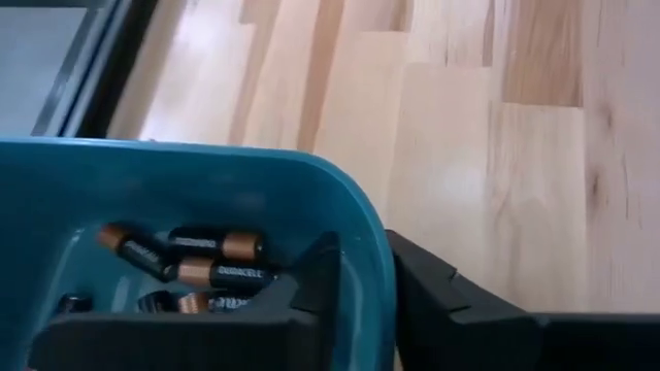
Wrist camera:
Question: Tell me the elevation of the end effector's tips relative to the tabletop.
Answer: 56 mm

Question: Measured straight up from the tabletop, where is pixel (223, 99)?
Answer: 0 mm

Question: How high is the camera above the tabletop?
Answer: 166 mm

